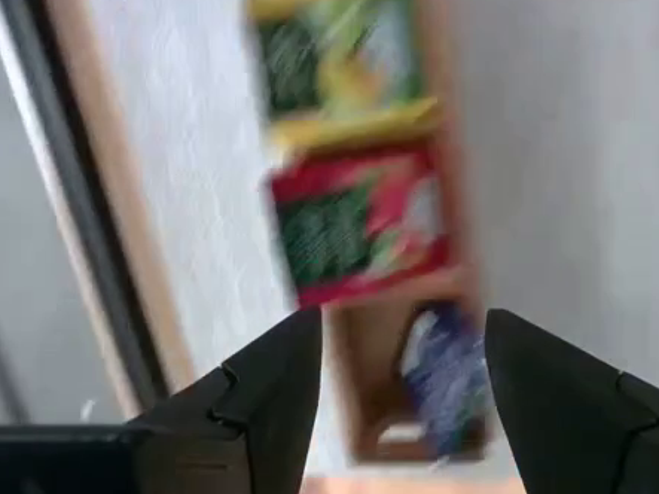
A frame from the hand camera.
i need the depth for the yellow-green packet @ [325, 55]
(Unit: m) 0.210
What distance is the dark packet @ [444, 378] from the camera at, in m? 0.232
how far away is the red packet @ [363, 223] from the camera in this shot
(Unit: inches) 9.2
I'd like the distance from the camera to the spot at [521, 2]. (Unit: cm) 23.0
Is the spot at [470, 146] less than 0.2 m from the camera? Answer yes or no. no
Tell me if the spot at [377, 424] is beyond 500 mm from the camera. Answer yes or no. no
